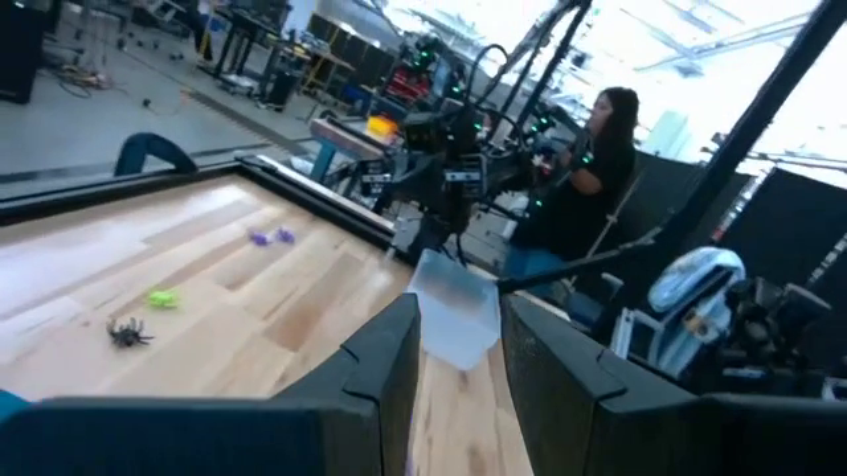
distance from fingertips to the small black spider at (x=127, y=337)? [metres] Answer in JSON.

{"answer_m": 0.333}

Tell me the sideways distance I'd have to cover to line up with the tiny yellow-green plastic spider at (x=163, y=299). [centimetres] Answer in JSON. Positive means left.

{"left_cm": 25.1}

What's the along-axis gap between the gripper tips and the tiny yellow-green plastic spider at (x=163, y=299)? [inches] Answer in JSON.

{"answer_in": 9.8}

